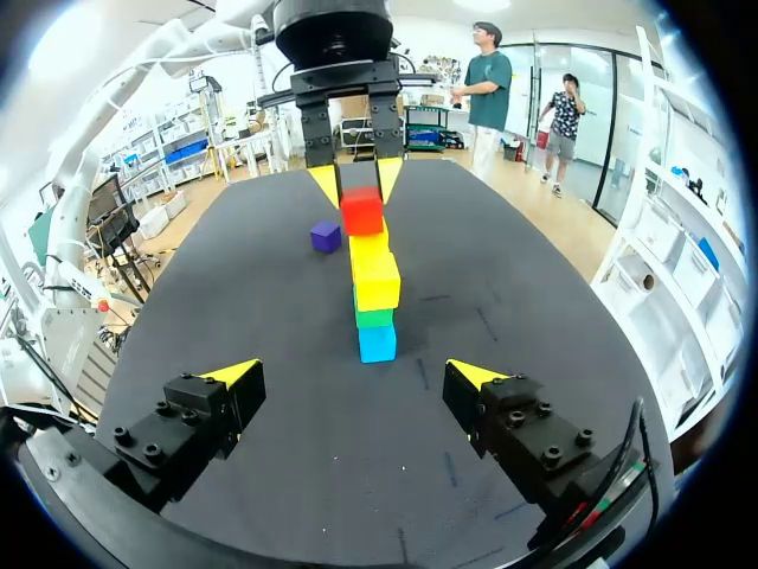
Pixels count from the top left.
Query: For the small red cube, is its width over 2.8 inches?
Result: No
